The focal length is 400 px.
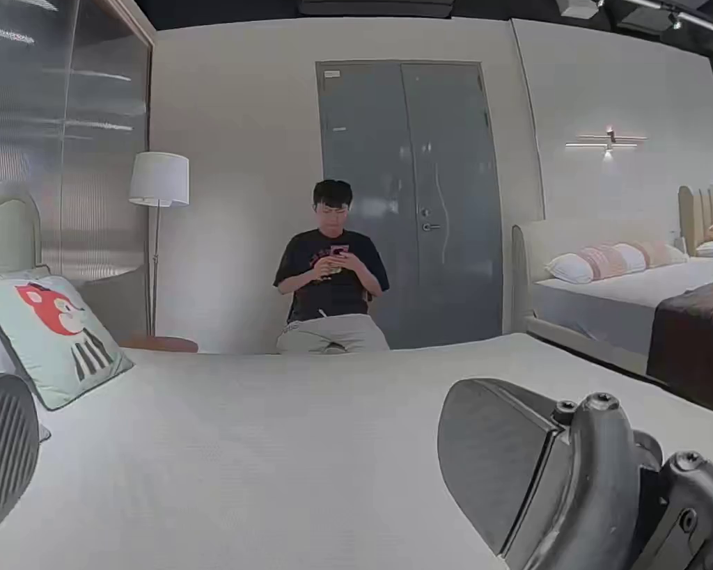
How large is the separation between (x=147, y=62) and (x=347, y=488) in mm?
3338

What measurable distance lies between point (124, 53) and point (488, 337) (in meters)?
3.629

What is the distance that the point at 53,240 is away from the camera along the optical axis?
1.456 metres

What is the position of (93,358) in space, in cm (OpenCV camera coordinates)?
(-71.8, 24.7, 95.1)

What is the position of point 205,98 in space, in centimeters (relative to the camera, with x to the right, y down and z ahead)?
(-116.3, -147.2, 271.8)

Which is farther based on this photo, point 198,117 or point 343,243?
point 198,117

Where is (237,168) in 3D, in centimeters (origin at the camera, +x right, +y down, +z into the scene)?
(-88.8, -87.7, 281.3)

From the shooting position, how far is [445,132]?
120.16 inches

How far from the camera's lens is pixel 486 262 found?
3.224 meters

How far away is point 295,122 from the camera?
9.342 ft

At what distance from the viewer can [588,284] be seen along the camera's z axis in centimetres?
256.0

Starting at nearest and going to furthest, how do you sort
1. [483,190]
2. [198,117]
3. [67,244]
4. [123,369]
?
1. [123,369]
2. [67,244]
3. [198,117]
4. [483,190]

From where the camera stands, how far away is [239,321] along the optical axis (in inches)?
114.46

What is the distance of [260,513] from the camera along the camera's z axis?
559mm

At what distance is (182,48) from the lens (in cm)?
264.1

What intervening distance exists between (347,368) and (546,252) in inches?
93.58

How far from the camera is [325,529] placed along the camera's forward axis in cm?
53.3

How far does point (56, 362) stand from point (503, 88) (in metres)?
3.608

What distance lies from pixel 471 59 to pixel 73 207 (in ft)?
10.698

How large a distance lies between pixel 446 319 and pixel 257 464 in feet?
8.790

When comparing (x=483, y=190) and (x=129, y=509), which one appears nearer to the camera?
(x=129, y=509)

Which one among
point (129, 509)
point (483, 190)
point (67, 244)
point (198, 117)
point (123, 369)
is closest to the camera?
point (129, 509)
